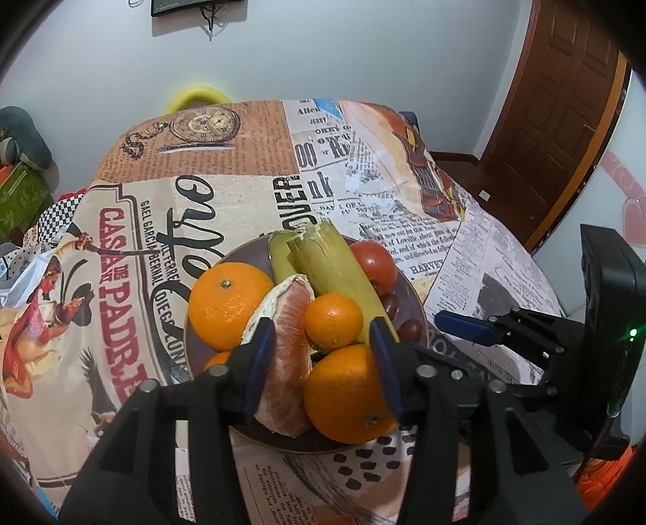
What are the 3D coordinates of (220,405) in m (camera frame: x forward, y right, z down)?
(0.062, -0.032, 0.045)

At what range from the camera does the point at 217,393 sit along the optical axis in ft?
0.215

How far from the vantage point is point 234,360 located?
85mm

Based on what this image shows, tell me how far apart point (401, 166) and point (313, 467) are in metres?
0.391

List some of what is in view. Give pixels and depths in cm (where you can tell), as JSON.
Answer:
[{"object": "dark plate", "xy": [416, 307], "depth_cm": 19.9}, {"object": "small mandarin", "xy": [333, 321], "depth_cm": 13.3}, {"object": "newspaper-print cloth", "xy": [210, 202], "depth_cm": 29.8}, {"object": "peeled grapefruit segment", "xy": [287, 355], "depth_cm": 13.2}, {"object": "yellow-green stalk", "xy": [335, 271], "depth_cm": 16.0}, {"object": "brown door", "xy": [557, 113]}]

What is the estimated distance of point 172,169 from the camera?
29.5 cm

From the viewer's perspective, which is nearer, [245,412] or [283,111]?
[245,412]

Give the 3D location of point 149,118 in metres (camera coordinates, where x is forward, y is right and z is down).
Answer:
(0.799, -0.812, -0.662)

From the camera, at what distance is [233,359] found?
0.085 meters

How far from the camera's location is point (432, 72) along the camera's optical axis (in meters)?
1.085

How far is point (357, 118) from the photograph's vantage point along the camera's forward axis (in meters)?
0.412

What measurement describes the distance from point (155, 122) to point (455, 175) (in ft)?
6.140

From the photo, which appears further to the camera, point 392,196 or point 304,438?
point 392,196

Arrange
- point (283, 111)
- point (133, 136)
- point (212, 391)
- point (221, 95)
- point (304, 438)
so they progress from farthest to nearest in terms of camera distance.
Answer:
1. point (221, 95)
2. point (283, 111)
3. point (133, 136)
4. point (304, 438)
5. point (212, 391)

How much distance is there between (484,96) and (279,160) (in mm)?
1958

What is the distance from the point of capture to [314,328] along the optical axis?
0.136 m

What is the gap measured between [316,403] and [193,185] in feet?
1.022

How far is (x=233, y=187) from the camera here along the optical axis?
1.051 feet
